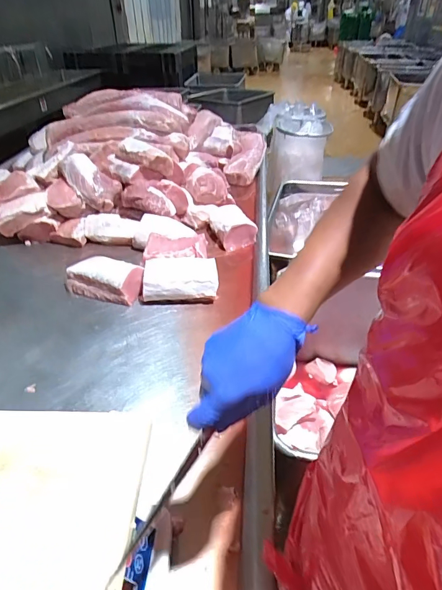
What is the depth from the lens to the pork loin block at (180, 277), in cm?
96.4
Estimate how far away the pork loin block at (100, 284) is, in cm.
97.7
